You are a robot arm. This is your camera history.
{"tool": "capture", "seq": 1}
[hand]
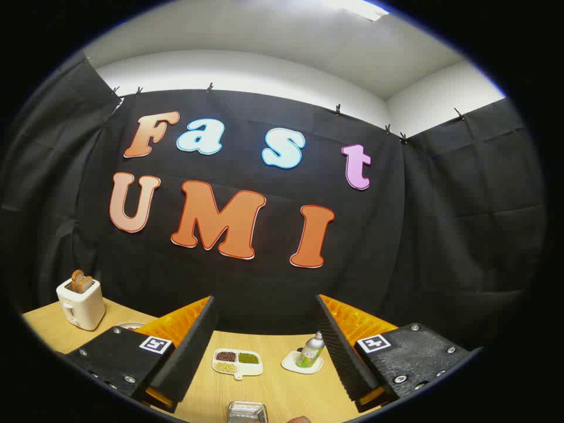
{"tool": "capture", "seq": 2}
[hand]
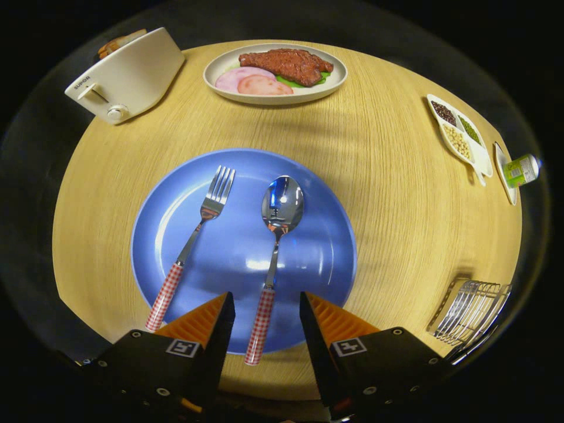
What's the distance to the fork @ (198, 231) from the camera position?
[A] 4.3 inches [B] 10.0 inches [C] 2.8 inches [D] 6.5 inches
[D] 6.5 inches
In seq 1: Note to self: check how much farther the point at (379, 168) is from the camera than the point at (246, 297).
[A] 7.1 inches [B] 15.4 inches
[A] 7.1 inches
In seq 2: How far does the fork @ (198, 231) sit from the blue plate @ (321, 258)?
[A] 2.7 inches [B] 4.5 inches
[B] 4.5 inches
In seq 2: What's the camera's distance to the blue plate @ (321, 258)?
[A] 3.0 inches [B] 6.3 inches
[B] 6.3 inches
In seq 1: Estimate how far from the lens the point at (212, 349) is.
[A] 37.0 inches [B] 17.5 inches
[B] 17.5 inches
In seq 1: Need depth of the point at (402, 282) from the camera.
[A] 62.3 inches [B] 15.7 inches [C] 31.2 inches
[C] 31.2 inches
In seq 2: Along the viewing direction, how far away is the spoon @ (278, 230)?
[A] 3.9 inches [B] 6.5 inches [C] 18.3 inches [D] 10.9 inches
[B] 6.5 inches
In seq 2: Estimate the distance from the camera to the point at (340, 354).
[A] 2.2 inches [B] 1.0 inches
[A] 2.2 inches
